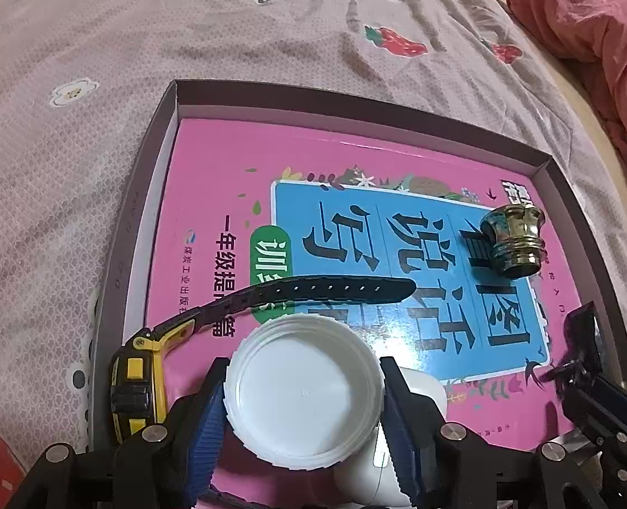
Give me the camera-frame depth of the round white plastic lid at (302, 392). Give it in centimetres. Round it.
10 cm.
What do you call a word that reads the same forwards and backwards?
A palindrome
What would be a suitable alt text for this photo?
Gripper holding a white lid above a tray of small objects on a patterned bedsheet.
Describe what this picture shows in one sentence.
A robotic gripper holds a round white plastic lid over a shallow grey tray containing a pink and blue Chinese book, a black and yellow watch, a brass-coloured fitting and a few other items.
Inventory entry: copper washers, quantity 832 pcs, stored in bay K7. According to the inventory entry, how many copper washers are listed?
832 pcs
